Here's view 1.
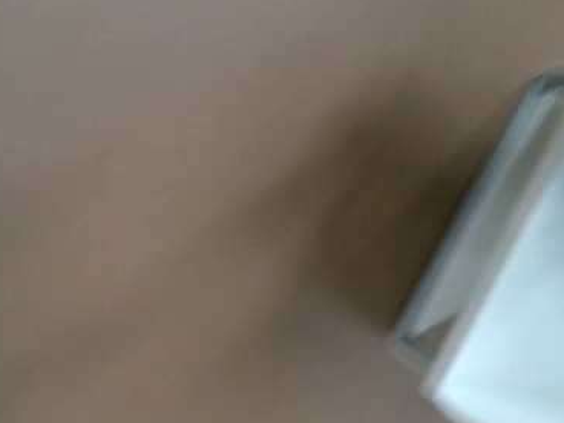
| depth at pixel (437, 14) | 0.50 m. |
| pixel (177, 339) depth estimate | 0.47 m. |
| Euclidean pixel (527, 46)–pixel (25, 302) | 0.47 m. |
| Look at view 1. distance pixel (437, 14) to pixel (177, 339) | 0.33 m. |
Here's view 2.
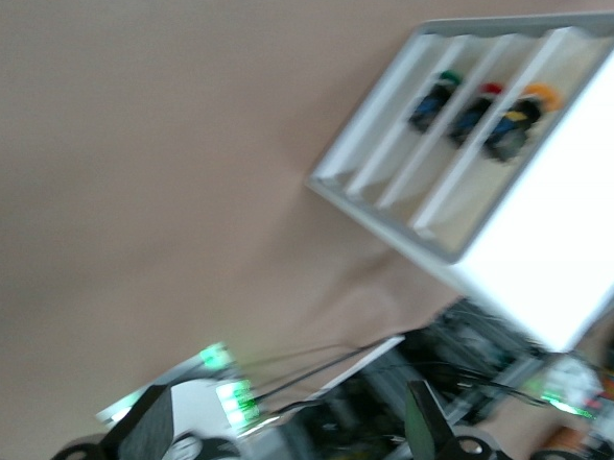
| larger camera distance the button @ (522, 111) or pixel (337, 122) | Pixel (337, 122). |
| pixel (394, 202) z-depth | 0.47 m. |
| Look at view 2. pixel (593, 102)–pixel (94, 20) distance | 0.48 m. |
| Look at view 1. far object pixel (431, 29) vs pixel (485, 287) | Pixel (431, 29). |
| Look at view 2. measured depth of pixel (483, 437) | 0.11 m. |
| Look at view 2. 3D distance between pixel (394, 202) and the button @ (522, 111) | 0.16 m. |
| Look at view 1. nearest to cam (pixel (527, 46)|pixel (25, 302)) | Pixel (25, 302). |
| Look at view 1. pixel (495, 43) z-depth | 0.53 m. |
